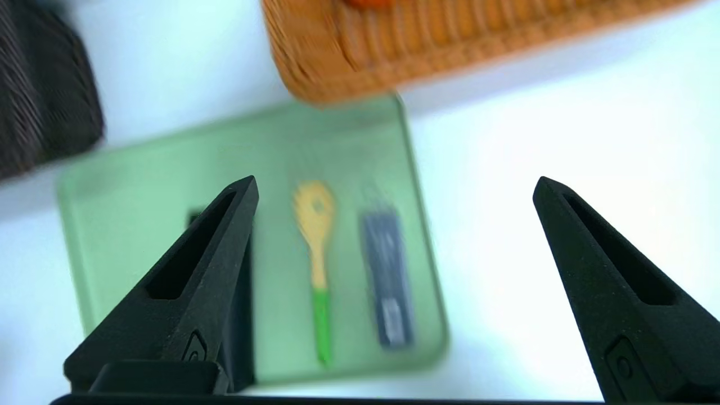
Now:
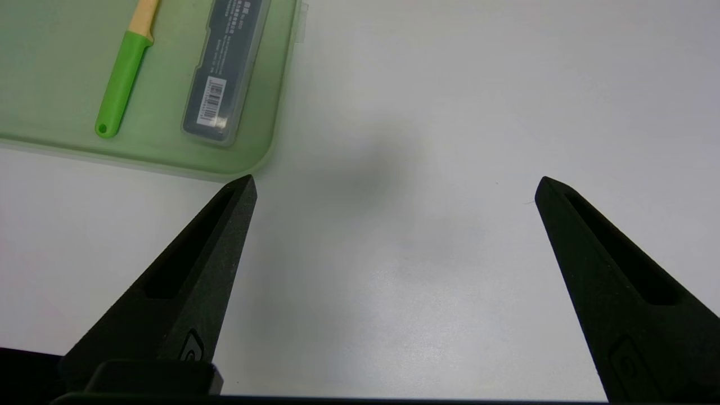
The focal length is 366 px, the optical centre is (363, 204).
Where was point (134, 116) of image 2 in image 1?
[338, 342]
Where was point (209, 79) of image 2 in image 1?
[383, 302]
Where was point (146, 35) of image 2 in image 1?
[325, 286]
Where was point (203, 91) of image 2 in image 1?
[383, 312]
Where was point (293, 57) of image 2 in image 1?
[435, 256]
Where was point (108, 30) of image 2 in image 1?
[295, 286]
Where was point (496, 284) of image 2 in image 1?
hidden
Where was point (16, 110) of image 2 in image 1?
[261, 363]
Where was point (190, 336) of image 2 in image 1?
on the gripper
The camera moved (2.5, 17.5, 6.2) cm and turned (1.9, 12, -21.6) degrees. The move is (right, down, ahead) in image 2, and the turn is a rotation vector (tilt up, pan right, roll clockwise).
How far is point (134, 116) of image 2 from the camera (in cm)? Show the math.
Same point in image 1: (338, 342)
Lens distortion: small
Without the rotation = (338, 342) rotated by (-1.9, -12, 21.6) degrees = (204, 328)
Shift in y = 328 - 116 = 212 px
Pixels from centre = 328 - 204 = 124 px
Depth = (focal length * move down - pixels from centre * move ahead) / shift = (366 * 17.5 - 124 * 6.2) / 212 = (6405 - 768.8) / 212 = 5636.2 / 212 = 26.6 cm
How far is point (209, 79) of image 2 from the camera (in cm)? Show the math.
Same point in image 1: (383, 302)
Lens distortion: small
Without the rotation = (383, 302) rotated by (-1.9, -12, 21.6) degrees = (266, 303)
Shift in y = 303 - 79 = 224 px
Pixels from centre = 303 - 204 = 99 px
Depth = (focal length * move down - pixels from centre * move ahead) / shift = (366 * 17.5 - 99 * 6.2) / 224 = (6405 - 613.8) / 224 = 5791.2 / 224 = 25.9 cm
